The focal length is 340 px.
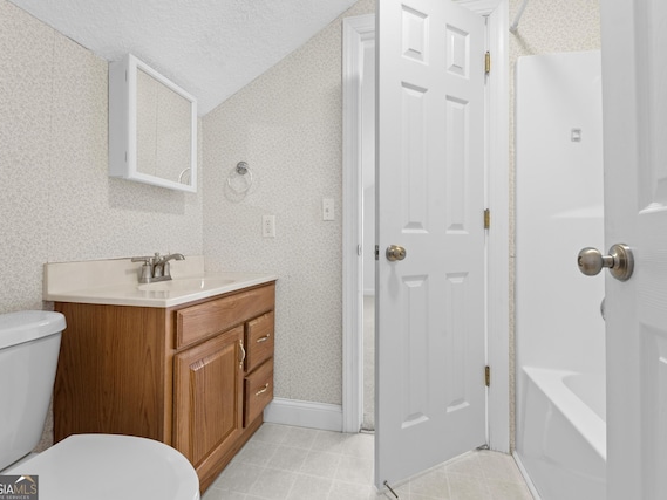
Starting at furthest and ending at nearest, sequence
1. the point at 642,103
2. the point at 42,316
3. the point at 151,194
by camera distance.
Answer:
1. the point at 151,194
2. the point at 42,316
3. the point at 642,103

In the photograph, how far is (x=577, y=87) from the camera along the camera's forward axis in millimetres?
1508

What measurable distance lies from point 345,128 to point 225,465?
1.66 metres

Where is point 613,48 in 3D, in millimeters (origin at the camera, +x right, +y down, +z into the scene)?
(467, -336, 567)

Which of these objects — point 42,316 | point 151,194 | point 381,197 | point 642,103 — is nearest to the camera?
point 642,103

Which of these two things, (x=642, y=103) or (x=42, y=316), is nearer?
(x=642, y=103)

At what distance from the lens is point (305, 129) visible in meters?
1.86

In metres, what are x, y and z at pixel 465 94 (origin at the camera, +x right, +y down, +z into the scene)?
(0.59, -0.70, 1.54)

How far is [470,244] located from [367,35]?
1.19 m

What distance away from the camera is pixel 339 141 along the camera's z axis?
5.93ft

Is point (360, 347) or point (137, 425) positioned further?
point (360, 347)

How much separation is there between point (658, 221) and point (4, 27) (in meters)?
1.67

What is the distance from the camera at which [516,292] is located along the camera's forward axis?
1.58m

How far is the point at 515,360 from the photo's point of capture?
161cm

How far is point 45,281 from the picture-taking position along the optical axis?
1169mm

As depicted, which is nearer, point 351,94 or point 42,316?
point 42,316

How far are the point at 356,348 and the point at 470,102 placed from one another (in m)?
1.30

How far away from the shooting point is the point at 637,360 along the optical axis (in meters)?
0.49

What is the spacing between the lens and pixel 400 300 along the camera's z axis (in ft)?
4.43

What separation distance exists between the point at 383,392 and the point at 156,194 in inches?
53.9

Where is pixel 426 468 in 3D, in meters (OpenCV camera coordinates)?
(0.39, 0.92, 1.43)

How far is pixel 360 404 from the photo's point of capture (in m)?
1.80

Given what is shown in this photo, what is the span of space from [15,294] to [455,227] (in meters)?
1.61
